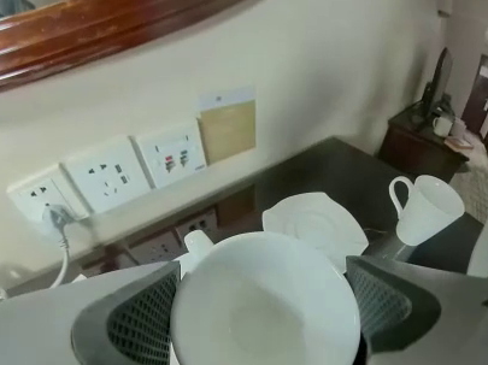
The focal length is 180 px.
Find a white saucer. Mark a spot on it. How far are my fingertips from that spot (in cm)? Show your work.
Where the fingertips would meet: pixel (275, 253), depth ≈ 11.0 cm
White saucer: pixel (313, 219), depth ≈ 27.4 cm
Ahead = object depth − fingertip depth = 27.4 − 11.0 = 16.4 cm
Right of the fingertips ≈ 7.2 cm
Down from the fingertips ≈ 2.5 cm
Total distance = √(ahead² + right² + down²) = √(16.4² + 7.2² + 2.5²) = 18.1 cm
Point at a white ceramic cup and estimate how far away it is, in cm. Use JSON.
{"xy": [429, 206], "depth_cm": 18.4}
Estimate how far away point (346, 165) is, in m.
0.410
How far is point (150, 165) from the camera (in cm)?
22.9
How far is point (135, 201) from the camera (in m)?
0.241
